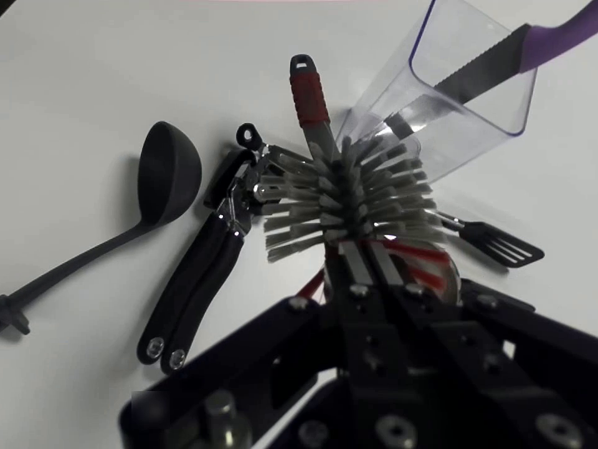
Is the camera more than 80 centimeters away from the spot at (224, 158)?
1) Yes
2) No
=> 2) No
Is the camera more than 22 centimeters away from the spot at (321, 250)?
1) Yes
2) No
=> 1) Yes
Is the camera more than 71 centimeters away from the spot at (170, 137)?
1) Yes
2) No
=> 2) No
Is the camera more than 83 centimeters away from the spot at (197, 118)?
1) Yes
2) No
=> 2) No
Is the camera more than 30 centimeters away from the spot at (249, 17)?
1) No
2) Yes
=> 2) Yes
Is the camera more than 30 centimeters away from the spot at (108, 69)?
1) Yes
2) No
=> 1) Yes
